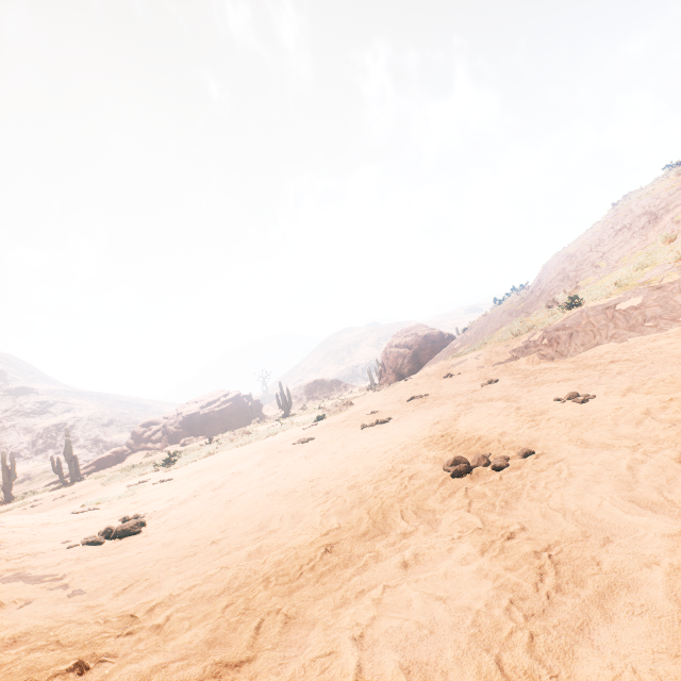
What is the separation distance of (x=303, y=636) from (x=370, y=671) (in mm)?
436

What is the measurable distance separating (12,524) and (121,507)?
5.45ft

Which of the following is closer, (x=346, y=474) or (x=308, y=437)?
(x=346, y=474)

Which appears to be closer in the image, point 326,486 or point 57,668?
point 57,668

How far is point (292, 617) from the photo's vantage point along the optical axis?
1.61 metres

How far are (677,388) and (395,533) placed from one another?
399 centimetres

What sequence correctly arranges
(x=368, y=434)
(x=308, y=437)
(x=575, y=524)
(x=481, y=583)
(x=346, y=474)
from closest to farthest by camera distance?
1. (x=481, y=583)
2. (x=575, y=524)
3. (x=346, y=474)
4. (x=368, y=434)
5. (x=308, y=437)

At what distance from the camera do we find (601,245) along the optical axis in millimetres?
13227

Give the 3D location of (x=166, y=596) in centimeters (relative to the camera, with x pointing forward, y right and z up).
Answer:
(204, -104, -153)

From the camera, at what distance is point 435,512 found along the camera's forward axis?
103 inches

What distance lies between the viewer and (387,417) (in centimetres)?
820

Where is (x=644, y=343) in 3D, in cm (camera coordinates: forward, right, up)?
(746, 666, -6)

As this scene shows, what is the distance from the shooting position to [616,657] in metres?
1.00

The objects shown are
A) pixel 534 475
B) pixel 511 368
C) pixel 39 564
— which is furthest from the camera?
pixel 511 368

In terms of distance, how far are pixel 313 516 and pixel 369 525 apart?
0.74 metres

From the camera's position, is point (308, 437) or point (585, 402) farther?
point (308, 437)

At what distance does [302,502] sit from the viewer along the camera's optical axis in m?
3.79

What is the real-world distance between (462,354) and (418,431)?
8.82m

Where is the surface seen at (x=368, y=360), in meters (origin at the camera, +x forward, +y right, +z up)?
(79.12, 6.55, -4.57)

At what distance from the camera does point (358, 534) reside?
255 centimetres

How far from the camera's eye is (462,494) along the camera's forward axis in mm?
2723

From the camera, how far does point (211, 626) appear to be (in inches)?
63.4

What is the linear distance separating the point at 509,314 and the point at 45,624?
1719 centimetres
